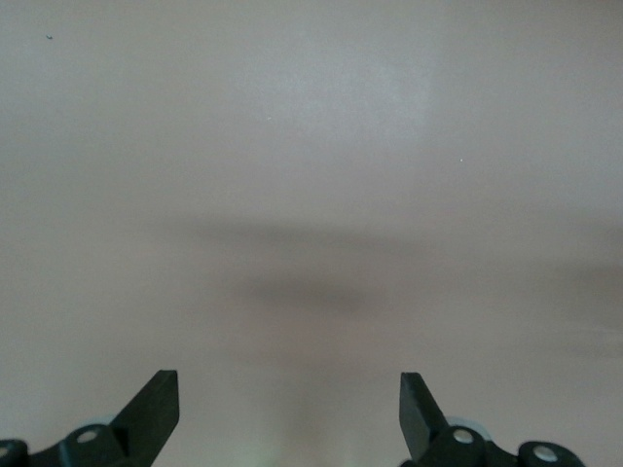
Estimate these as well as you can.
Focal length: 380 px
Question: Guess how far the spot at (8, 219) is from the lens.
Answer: 56.0cm

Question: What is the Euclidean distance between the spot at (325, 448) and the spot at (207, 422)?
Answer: 20.5cm

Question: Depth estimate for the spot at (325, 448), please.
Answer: 64.2cm

